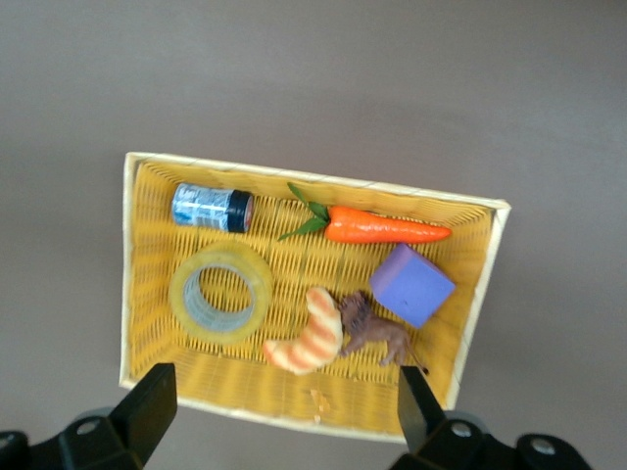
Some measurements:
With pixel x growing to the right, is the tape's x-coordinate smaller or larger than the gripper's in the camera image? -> Smaller.
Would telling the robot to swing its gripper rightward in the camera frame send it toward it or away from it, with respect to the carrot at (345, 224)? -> Toward it.
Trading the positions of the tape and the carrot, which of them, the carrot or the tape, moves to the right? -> The tape.
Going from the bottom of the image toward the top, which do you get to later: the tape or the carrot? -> The carrot.
